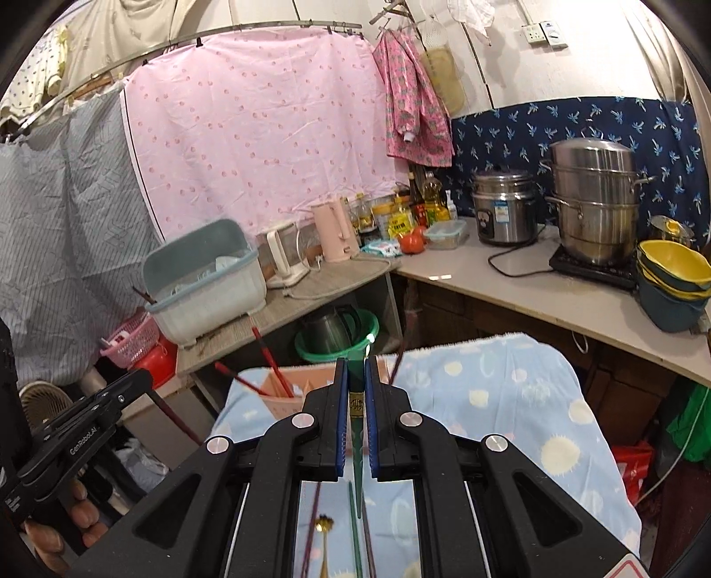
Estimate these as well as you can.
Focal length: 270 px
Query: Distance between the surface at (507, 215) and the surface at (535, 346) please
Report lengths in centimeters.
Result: 54.1 centimeters.
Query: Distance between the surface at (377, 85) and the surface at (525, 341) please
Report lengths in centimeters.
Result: 133.0 centimeters.
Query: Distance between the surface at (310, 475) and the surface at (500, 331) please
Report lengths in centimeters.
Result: 83.1 centimeters.
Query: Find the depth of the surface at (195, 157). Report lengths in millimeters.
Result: 788 millimeters.
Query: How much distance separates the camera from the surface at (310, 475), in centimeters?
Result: 6.4 centimeters.
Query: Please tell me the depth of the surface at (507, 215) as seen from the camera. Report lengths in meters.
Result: 0.806 meters.
